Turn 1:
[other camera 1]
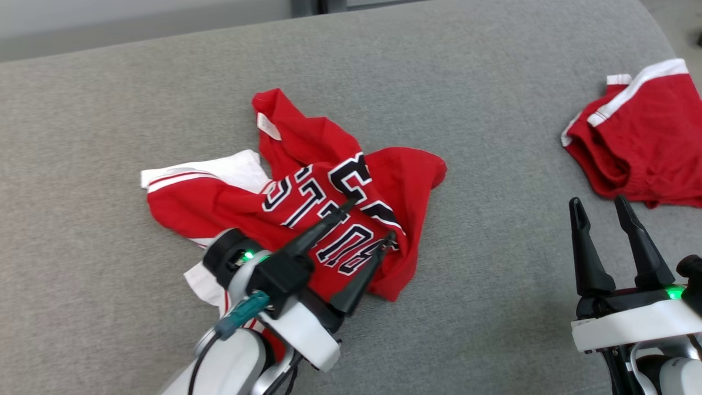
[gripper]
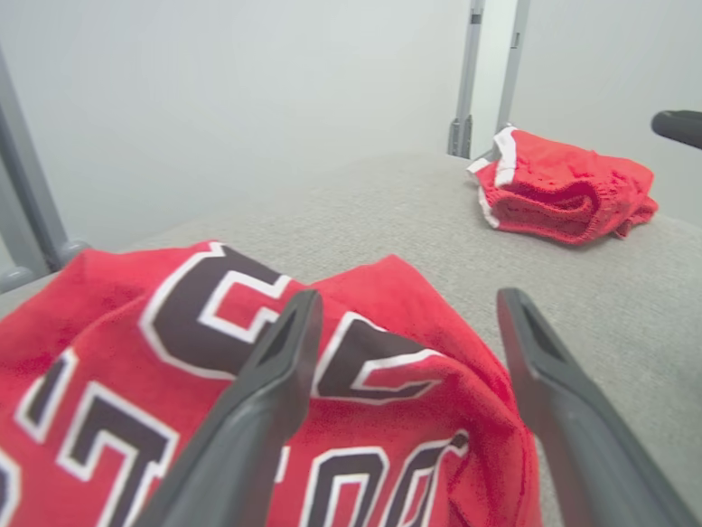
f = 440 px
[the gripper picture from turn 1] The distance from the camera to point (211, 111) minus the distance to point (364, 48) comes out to -16.5 centimetres.
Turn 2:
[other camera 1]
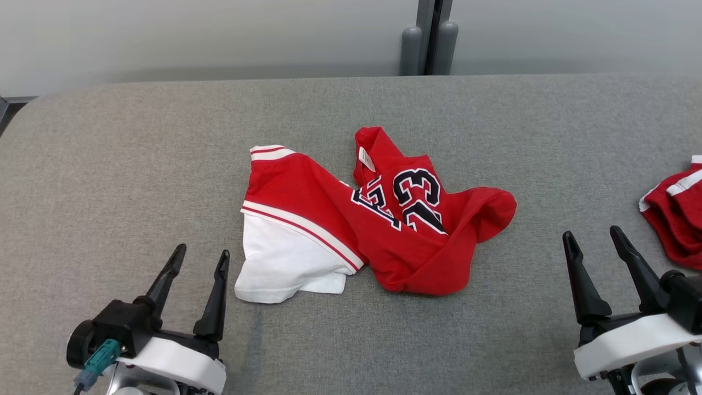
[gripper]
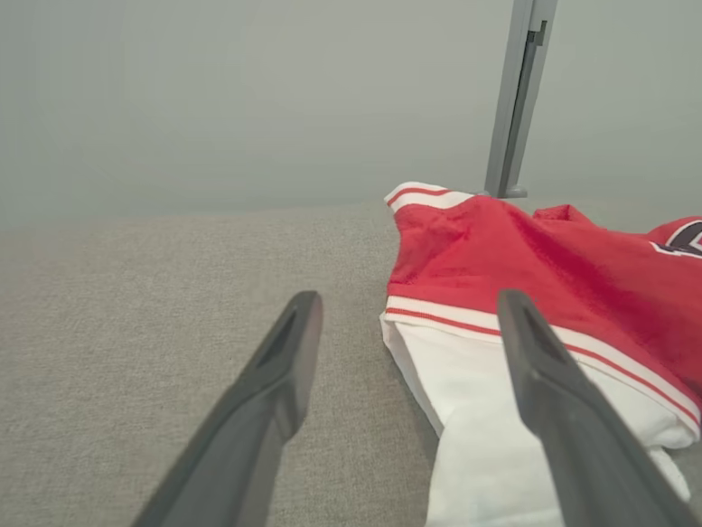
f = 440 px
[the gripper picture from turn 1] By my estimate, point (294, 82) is 77.6 centimetres from the camera.
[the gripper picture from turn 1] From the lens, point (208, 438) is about 6.9 centimetres away.
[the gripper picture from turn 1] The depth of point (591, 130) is 100.0 centimetres.
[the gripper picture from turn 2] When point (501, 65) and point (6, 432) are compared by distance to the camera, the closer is point (6, 432).
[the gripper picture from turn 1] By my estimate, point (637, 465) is 5.4 centimetres from the camera.
